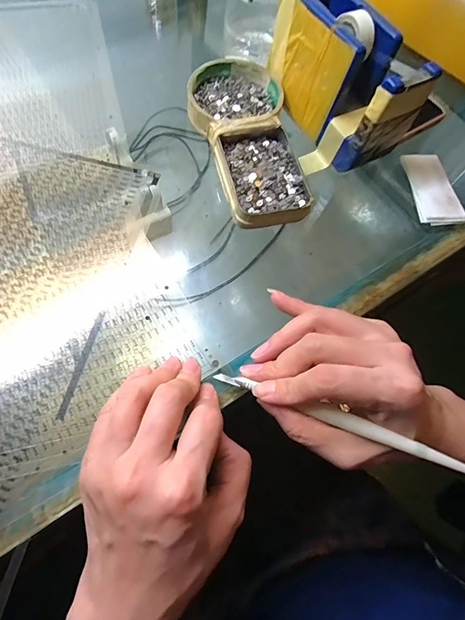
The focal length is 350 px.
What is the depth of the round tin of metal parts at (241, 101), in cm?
31.6
